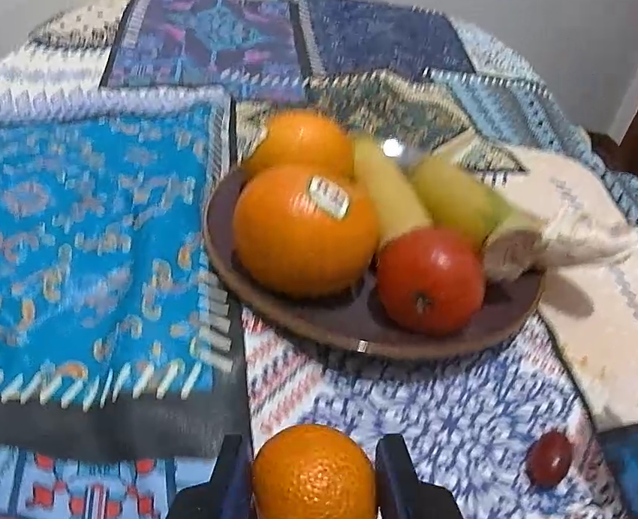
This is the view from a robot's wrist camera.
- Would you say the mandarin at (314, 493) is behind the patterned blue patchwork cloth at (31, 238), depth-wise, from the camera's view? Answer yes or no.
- No
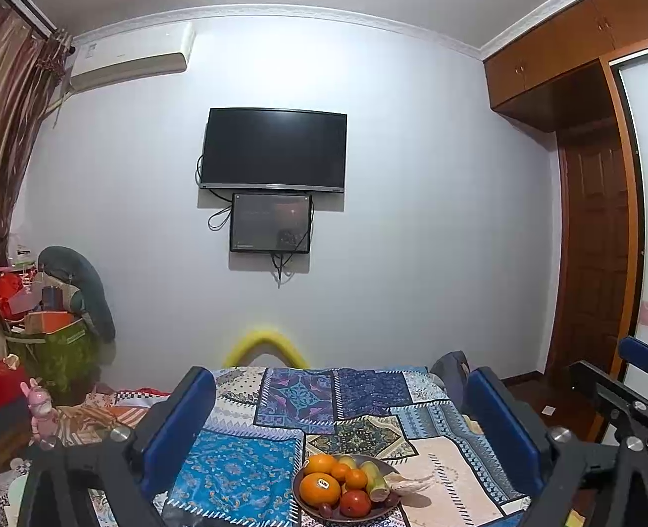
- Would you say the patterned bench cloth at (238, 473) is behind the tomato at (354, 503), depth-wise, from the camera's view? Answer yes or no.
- Yes
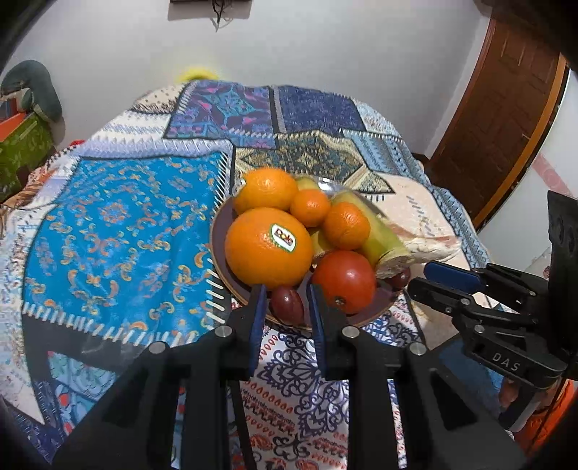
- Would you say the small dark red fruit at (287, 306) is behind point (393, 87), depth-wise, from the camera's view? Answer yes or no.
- No
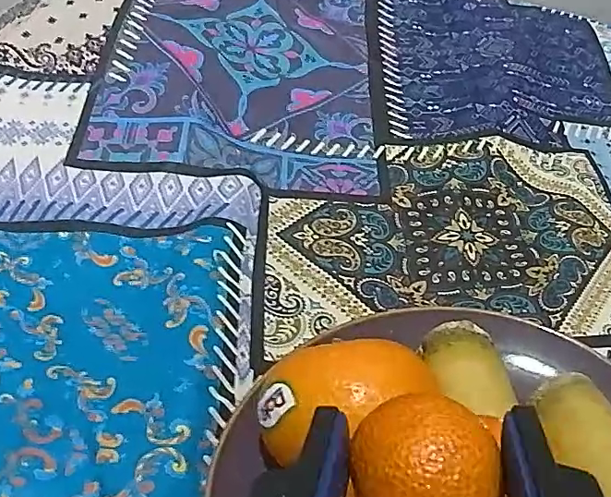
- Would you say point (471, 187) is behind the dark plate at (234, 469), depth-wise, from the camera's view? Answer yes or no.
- Yes
